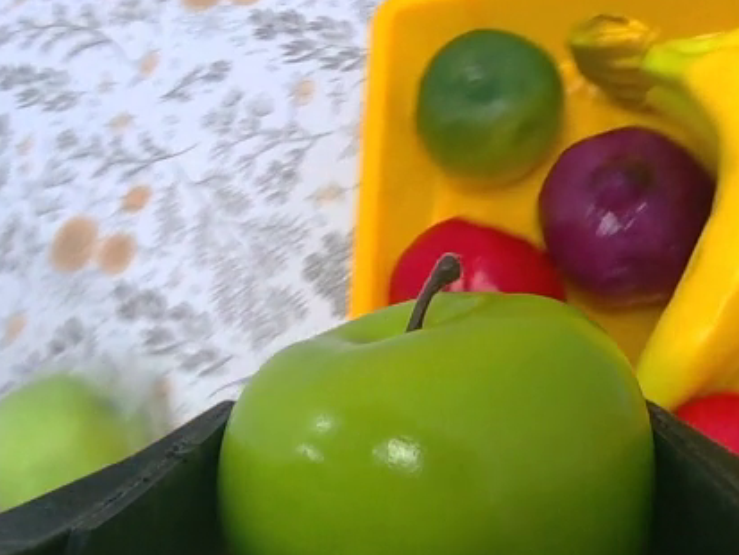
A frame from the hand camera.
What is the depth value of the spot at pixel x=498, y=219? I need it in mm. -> 359 mm
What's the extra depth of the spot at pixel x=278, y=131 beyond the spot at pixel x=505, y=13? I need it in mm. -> 104 mm
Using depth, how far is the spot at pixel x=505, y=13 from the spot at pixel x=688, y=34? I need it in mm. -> 91 mm
